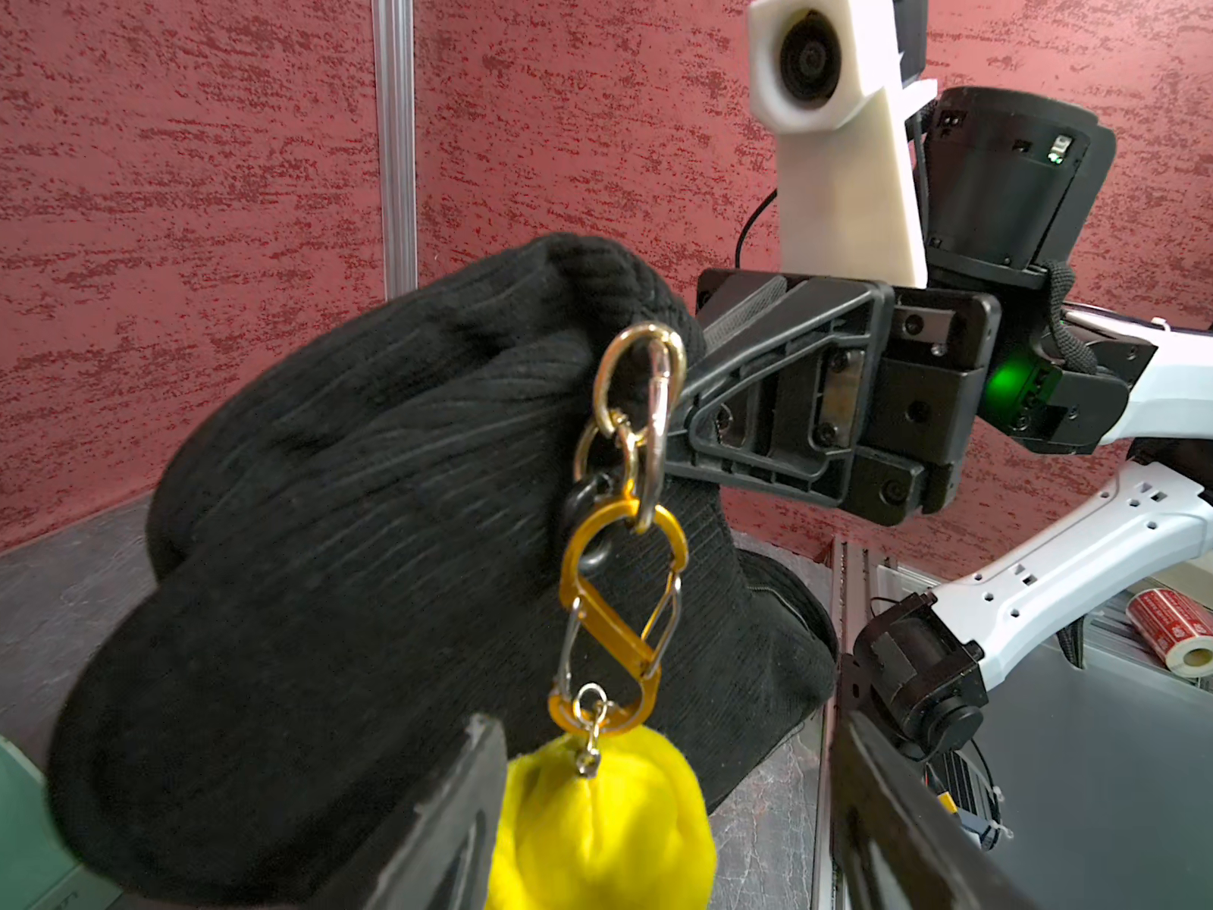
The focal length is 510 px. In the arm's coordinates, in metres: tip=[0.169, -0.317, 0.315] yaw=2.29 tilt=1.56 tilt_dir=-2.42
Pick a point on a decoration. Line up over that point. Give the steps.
Decoration: at (602, 820)
Where the gripper would land: (651, 789)
Gap right in the image ≈ -0.009 m
Gap up in the image ≈ -0.006 m
Image right, in the arm's axes = (cos(yaw), sin(yaw)) = (cos(2.29), sin(2.29)) = (-0.659, 0.752)
Image up, in the arm's axes = (-sin(yaw), cos(yaw)) = (-0.752, -0.659)
Move = gap right · image right + gap up · image up = -0.009 · (-0.659, 0.752) + (-0.006) · (-0.752, -0.659) = (0.010, -0.003) m
Goal = tip + move = (0.169, -0.317) + (0.010, -0.003) = (0.179, -0.320) m
Distance to move = √(0.010² + (-0.003)²) = 0.010 m
Lined up before moving (within 0.02 m)? 0.010 < 0.02, so yes
